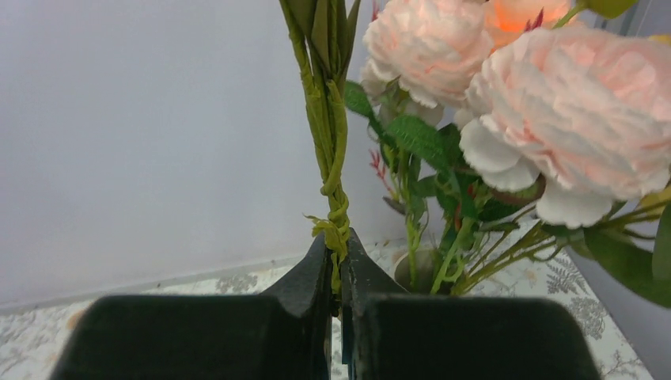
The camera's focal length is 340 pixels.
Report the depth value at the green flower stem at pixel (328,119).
0.102 meters
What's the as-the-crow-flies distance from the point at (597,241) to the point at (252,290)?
0.538 meters
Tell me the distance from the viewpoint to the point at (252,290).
0.601 meters
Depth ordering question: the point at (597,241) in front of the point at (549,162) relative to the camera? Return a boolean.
False
